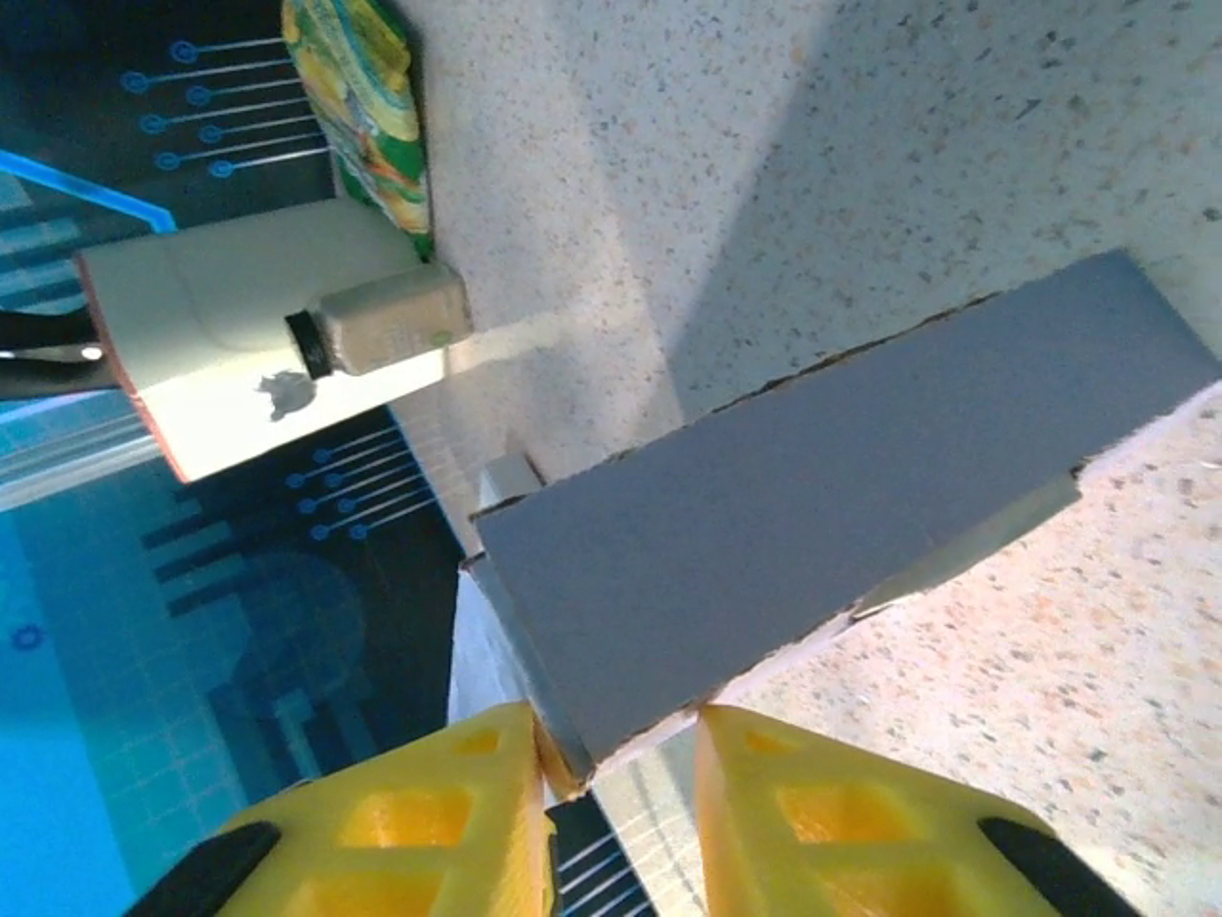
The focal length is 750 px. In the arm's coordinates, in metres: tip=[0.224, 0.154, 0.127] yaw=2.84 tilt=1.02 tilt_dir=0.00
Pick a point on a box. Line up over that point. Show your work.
Box: pixel (841, 518)
Spot straight below the gripper: (1155, 416)
Error right in the image ≈ -0.003 m
Error up in the image ≈ 0.019 m (measured parallel to the ground, though from here the point appears below the landing spot)
Image right, in the arm's axes = (cos(yaw), sin(yaw)) = (cos(2.84), sin(2.84)) = (-0.955, 0.297)
Image up, in the arm's axes = (-sin(yaw), cos(yaw)) = (-0.297, -0.955)
Move = error right · image right + error up · image up = -0.003 · (-0.955, 0.297) + 0.019 · (-0.297, -0.955) = (-0.003, -0.019) m
Goal = tip + move = (0.224, 0.154) + (-0.003, -0.019) = (0.221, 0.135) m
Length of the move = √((-0.003)² + (-0.019)²) = 0.019 m
Lined up before the move (within 0.02 m)? 0.019 < 0.02, so yes
